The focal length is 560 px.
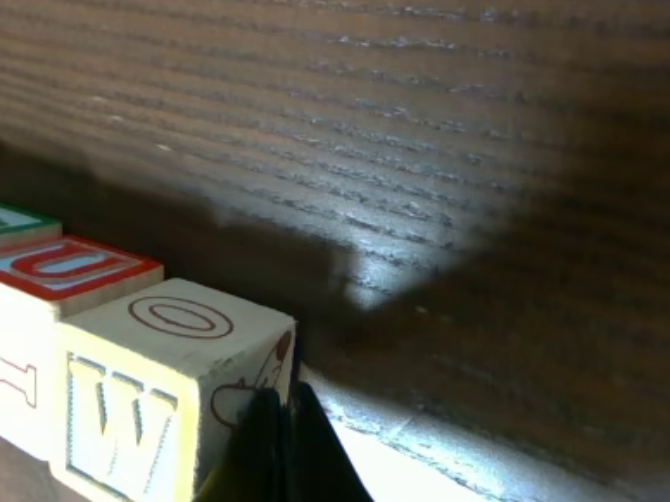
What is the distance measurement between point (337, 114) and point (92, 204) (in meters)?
0.061

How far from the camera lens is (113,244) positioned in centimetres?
12.0

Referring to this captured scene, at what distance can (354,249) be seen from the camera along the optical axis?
0.099 m

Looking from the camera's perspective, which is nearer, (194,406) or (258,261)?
(194,406)

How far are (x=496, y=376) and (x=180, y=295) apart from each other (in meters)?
0.057

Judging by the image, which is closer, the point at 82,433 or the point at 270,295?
the point at 82,433

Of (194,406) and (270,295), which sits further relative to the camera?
(270,295)

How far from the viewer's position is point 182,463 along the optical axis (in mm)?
81

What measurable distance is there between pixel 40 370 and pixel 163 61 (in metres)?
0.061

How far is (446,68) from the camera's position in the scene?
0.286 feet

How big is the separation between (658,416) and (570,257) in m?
0.026

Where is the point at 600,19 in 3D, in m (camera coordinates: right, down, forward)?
(0.036, -0.032, 0.079)

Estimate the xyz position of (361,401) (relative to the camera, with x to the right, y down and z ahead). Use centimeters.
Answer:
(0.5, 2.7, 10.5)

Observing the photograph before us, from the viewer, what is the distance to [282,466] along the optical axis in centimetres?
7.0

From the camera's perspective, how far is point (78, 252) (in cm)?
11.1

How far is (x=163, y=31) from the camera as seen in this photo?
10.4cm

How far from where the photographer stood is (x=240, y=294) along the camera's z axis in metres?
0.111

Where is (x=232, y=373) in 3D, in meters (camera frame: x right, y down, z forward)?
(-0.016, 0.019, 0.085)

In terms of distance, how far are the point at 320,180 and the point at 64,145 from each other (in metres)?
0.062

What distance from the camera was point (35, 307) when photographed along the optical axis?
0.088 metres

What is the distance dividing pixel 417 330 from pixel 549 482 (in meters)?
0.031
